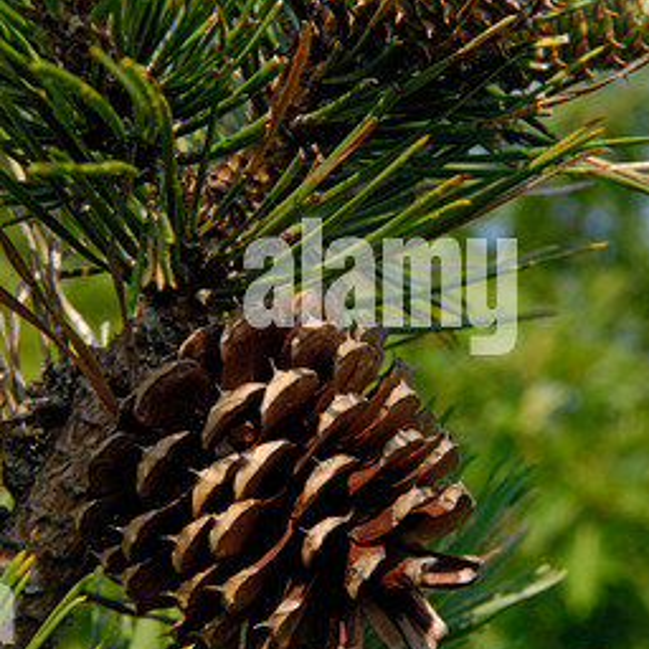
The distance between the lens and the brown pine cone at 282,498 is 0.412 m.
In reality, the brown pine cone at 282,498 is 0.082 m wide.
